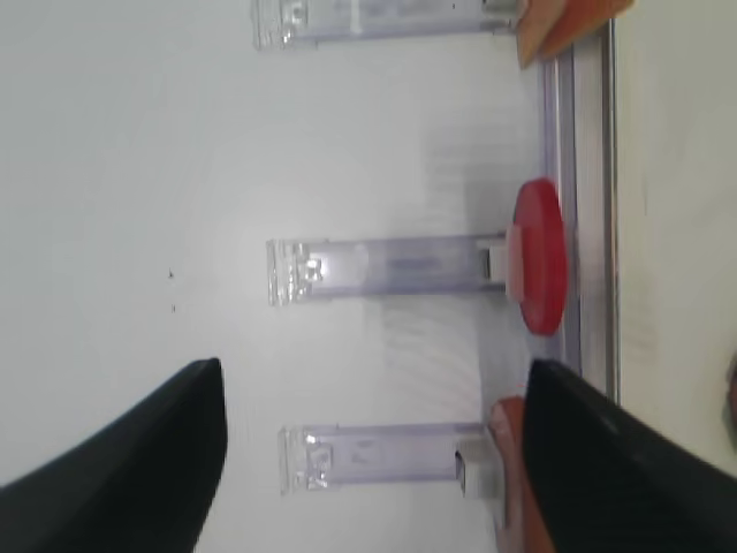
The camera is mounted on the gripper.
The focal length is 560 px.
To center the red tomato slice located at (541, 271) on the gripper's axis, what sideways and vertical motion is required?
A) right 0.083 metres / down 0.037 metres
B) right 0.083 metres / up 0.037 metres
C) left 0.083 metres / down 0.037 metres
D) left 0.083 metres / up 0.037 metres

A) right 0.083 metres / down 0.037 metres

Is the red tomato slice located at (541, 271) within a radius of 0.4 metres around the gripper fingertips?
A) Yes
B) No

A) Yes

